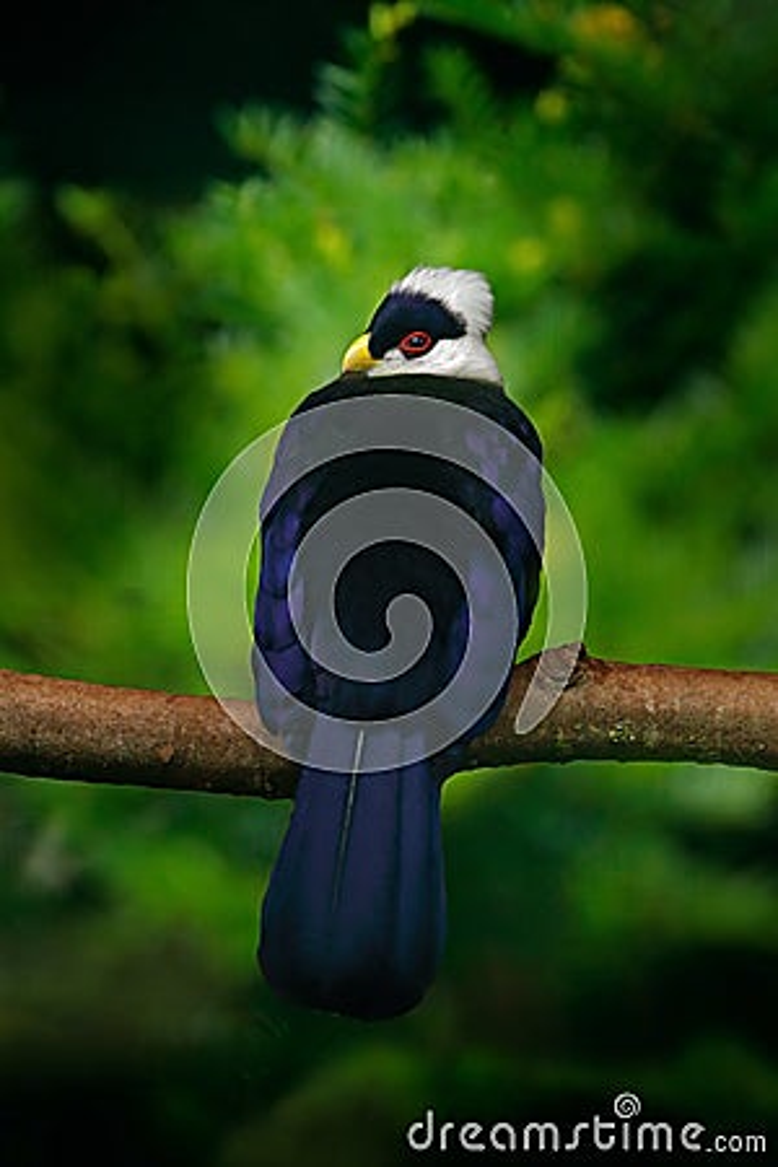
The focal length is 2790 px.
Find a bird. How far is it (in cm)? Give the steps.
Pixel: (392, 807)
Opposite edges: (335, 1010), (439, 268)
Size in the image = sqrt((439 - 335)^2 + (1010 - 268)^2) = 749 px
Physical size ≈ 39.0 cm
Distance from the camera = focal length * physical size / size in the image = 2790 * 39.0 / 749 = 145.3 cm
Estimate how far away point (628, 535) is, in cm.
207.1
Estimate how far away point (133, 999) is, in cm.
213.2
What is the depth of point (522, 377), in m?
2.054
